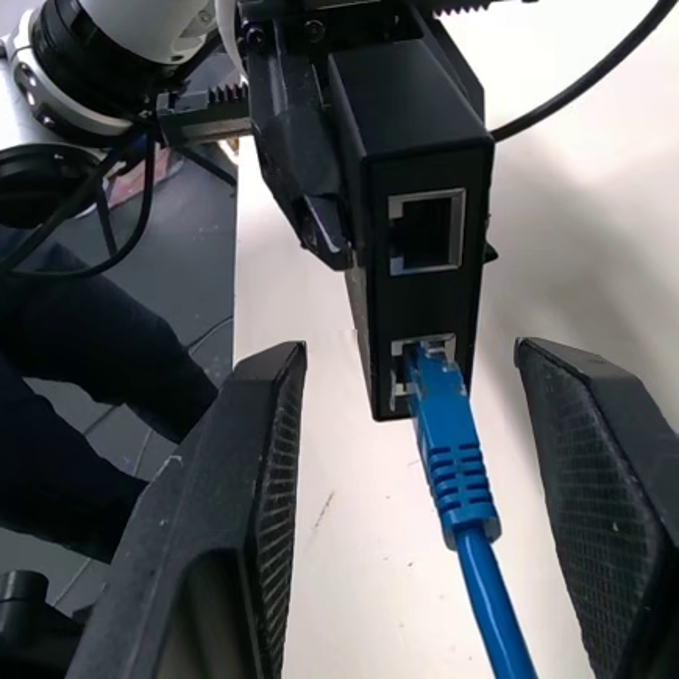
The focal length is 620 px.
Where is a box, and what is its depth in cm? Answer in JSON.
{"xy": [411, 217], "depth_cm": 10.0}
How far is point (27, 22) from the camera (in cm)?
25.1
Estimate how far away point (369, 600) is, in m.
0.205
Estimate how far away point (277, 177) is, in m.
0.119
